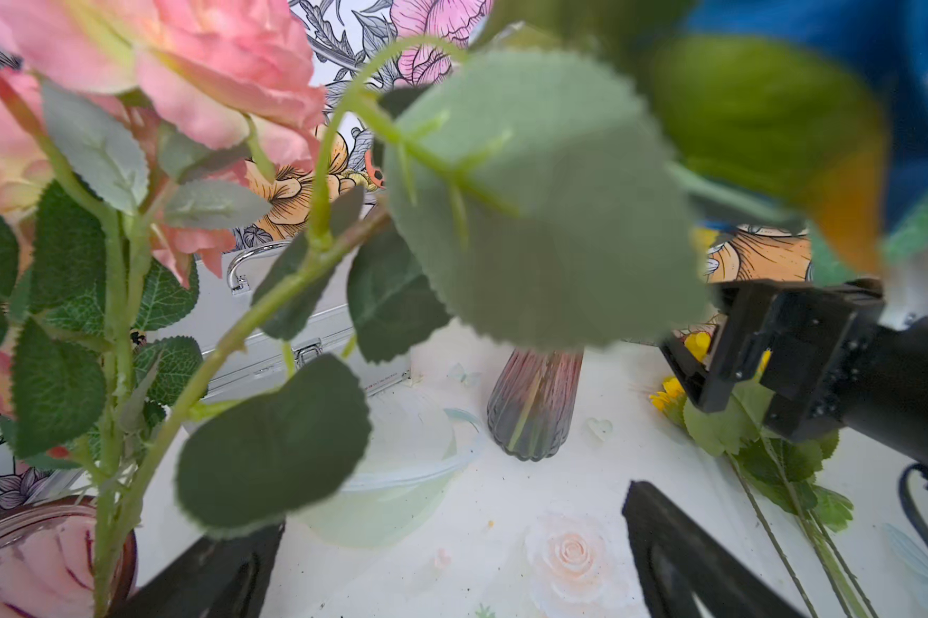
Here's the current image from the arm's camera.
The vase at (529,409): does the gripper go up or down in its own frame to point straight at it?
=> down
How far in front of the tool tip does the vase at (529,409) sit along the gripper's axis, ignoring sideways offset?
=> 9.2 inches
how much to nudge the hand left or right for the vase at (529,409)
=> right: 3.1 inches
